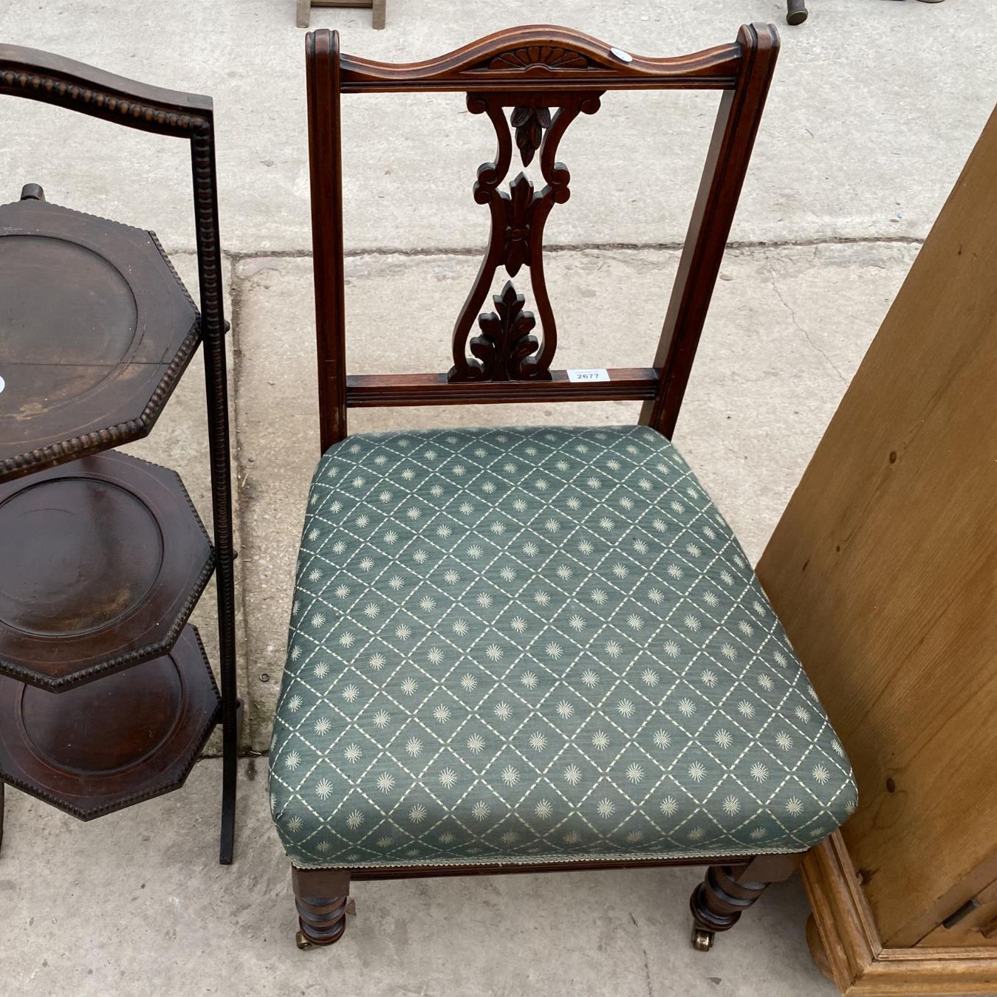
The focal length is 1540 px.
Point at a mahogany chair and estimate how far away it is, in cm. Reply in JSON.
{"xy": [533, 557], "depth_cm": 130.3}
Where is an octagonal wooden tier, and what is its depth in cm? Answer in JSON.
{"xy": [17, 331], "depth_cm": 115.3}
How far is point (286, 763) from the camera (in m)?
1.209
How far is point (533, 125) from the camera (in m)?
1.255
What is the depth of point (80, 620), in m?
1.308
